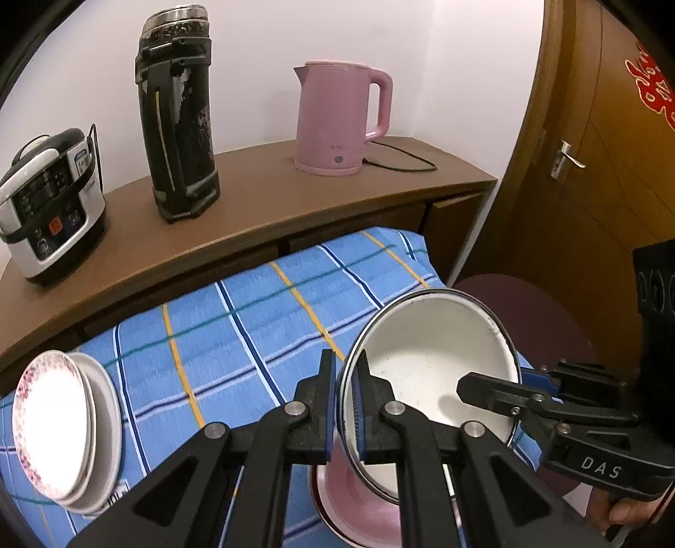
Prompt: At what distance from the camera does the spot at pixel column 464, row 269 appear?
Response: 91.8 centimetres.

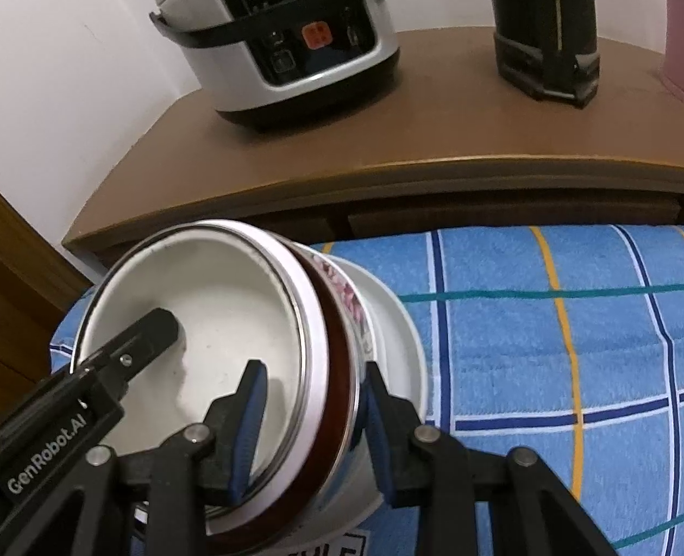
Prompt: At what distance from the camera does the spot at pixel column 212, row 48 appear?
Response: 20.7 centimetres.

